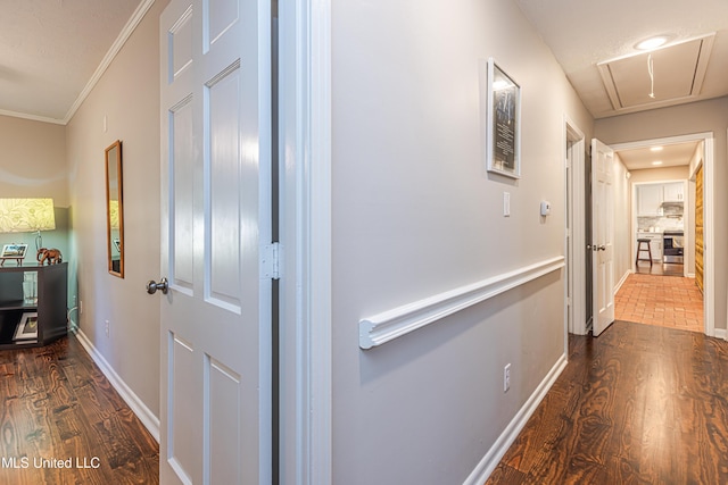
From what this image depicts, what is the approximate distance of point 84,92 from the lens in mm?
3094

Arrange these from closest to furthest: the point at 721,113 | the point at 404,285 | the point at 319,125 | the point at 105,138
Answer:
the point at 319,125
the point at 404,285
the point at 105,138
the point at 721,113

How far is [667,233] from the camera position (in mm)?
9445

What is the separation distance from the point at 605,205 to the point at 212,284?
408 centimetres

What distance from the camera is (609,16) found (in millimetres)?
2143

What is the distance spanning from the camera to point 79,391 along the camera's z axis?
2.46m

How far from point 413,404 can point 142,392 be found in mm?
1713

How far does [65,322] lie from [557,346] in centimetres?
441

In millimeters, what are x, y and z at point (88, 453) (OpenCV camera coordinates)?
(-1325, 1016, 1793)

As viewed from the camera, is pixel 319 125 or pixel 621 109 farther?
pixel 621 109

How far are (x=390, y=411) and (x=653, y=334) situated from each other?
380cm

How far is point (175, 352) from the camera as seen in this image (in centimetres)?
136

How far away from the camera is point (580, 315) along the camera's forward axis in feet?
12.2

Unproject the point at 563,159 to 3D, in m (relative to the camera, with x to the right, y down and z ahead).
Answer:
(1.45, -0.60, 2.71)

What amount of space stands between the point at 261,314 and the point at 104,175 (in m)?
2.52

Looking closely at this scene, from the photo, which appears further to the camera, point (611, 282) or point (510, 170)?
point (611, 282)

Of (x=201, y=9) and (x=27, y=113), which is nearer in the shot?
(x=201, y=9)

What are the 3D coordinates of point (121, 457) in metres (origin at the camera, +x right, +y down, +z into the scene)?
(-1.16, 1.02, 1.78)

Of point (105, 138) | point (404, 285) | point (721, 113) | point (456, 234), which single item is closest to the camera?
point (404, 285)

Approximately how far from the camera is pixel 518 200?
6.44ft

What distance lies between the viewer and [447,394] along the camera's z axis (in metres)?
1.37

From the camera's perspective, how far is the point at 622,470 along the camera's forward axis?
1.66 m

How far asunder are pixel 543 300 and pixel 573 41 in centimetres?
167
